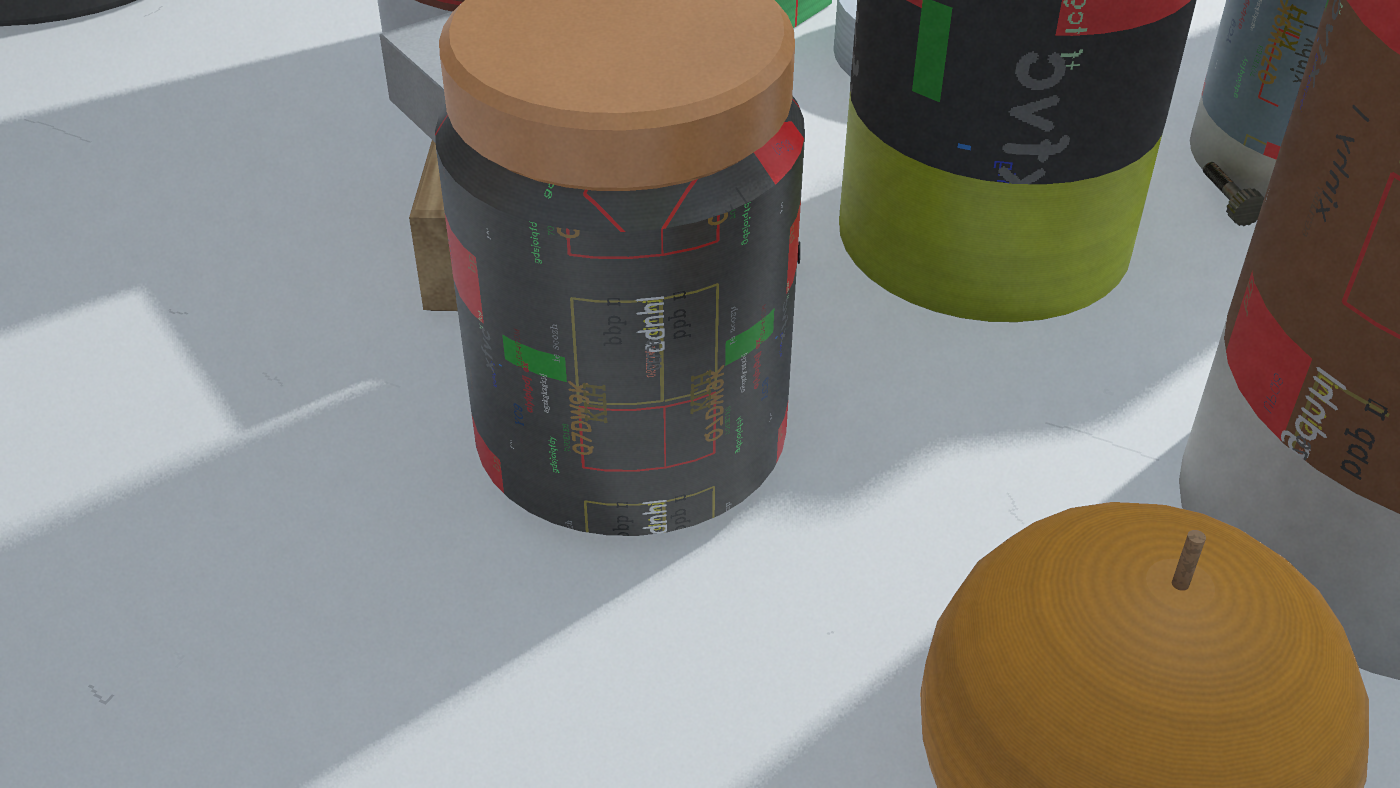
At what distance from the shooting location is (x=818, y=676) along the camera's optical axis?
27.6 centimetres

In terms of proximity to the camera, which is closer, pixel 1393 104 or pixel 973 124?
pixel 1393 104

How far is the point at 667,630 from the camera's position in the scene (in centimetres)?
28.4

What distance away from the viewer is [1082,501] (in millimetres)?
311

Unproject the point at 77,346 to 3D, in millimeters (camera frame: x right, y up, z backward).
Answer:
(-147, 11, -347)

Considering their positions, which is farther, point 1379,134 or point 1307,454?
point 1307,454

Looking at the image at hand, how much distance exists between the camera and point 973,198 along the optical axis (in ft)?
1.095

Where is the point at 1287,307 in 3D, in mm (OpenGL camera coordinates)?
(103, 15, -257)

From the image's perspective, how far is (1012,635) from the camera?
8.47 inches

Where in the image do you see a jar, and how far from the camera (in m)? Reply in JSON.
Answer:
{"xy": [623, 250], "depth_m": 0.247}

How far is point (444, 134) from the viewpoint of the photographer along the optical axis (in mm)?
263

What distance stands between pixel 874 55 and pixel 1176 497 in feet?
0.390

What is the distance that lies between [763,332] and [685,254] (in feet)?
0.105

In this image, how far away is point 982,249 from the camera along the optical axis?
34.2cm

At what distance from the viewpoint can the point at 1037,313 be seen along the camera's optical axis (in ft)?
1.163

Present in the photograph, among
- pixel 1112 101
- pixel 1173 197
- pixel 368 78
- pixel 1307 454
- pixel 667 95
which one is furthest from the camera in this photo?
pixel 368 78

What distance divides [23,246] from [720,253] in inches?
8.49

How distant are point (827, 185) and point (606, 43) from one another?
0.156 meters
